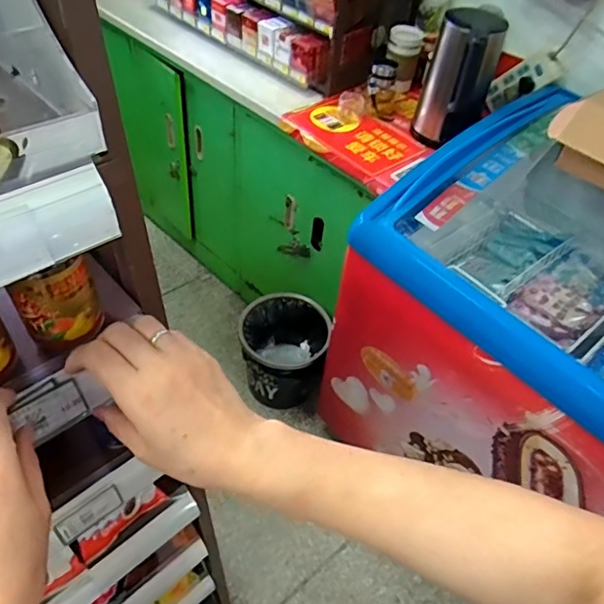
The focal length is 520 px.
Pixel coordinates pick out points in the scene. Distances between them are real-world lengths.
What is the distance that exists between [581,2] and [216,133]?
0.96 m

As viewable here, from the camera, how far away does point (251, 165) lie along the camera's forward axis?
1.49 m

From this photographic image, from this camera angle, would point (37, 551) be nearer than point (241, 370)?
Yes

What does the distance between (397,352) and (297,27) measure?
83.5 cm

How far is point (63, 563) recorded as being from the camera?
0.58 metres

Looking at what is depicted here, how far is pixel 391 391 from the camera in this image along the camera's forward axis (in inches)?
44.94

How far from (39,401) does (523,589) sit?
0.34 metres

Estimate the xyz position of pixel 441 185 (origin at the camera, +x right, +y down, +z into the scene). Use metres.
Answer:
(0.270, -0.225, 1.005)

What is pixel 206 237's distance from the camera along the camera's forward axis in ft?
6.33

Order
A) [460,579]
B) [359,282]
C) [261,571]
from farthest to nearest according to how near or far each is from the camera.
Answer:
[261,571]
[359,282]
[460,579]

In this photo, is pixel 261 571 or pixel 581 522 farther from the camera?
pixel 261 571

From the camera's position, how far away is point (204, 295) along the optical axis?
1.97m

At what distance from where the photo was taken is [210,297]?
196.8 centimetres

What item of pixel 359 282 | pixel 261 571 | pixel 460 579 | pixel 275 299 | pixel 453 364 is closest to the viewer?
pixel 460 579

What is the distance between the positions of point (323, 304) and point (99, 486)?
1.09 meters

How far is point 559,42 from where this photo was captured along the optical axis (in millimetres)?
1183

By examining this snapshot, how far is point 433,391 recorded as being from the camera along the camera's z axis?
1033 millimetres

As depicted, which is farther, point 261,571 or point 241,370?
point 241,370

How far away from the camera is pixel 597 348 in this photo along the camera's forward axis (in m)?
1.03

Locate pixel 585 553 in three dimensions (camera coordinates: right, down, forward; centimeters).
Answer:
(16.3, 14.5, 29.6)

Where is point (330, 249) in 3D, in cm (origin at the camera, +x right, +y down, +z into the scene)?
(7.8, -14.3, 140.8)

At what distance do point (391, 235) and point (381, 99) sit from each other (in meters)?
0.48

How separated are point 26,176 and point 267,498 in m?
0.24
